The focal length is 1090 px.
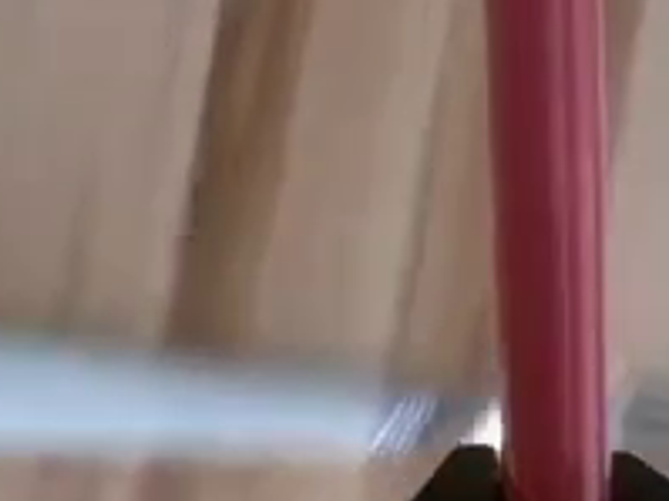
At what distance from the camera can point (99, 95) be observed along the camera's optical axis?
195 millimetres

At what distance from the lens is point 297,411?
205 millimetres

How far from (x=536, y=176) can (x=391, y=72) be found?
0.425 feet

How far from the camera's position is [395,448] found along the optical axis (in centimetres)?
21.7

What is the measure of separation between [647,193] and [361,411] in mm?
80

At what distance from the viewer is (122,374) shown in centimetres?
19.3

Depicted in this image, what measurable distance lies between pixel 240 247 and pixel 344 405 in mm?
36

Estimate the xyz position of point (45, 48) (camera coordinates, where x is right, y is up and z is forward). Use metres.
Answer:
(-0.048, 0.034, 0.192)

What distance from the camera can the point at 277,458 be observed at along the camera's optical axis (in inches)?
8.22

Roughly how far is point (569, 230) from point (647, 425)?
0.541 ft

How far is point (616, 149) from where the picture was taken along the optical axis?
0.756ft

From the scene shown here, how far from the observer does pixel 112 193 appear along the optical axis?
19.7cm

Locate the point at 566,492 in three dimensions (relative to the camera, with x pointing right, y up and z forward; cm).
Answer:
(1.8, -1.9, 8.3)

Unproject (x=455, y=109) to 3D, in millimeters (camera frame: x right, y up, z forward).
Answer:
(25, 28, 218)

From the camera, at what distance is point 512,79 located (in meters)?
0.088

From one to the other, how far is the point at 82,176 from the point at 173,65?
0.025 meters

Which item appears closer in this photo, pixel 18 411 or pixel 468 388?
pixel 18 411

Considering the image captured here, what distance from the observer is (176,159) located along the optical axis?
20.0 centimetres

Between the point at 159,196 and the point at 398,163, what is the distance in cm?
4.6
